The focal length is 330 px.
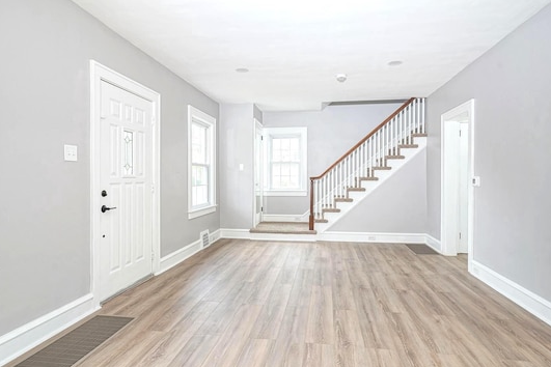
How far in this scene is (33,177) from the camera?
2383mm

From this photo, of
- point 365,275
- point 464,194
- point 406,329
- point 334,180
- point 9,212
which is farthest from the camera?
point 334,180

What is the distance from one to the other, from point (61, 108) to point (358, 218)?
509 cm

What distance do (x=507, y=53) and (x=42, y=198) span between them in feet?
14.5

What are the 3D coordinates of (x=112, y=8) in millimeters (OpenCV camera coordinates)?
(-1396, -1500, 2817)

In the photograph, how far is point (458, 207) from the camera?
5.19 m

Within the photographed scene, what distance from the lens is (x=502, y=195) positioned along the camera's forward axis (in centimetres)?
352

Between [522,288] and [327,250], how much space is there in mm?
2885

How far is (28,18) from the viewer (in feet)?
7.62

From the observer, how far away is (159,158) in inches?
164

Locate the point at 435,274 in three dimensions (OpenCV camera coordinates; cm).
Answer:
(203, 115, 426)

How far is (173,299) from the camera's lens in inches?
132

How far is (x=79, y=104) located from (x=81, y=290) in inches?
63.5

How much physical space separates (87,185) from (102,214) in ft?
1.12

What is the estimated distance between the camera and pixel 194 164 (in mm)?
5610

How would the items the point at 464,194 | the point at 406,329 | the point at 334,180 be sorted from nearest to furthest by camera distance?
1. the point at 406,329
2. the point at 464,194
3. the point at 334,180

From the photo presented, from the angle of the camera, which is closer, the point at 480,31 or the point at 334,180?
the point at 480,31

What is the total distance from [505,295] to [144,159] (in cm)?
416

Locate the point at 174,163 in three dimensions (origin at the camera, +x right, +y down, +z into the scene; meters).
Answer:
(-1.41, -0.29, 4.65)

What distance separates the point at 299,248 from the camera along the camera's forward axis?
581 cm

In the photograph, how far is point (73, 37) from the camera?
2.74 metres

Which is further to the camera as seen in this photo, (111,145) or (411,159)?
(411,159)

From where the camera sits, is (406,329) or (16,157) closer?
(16,157)
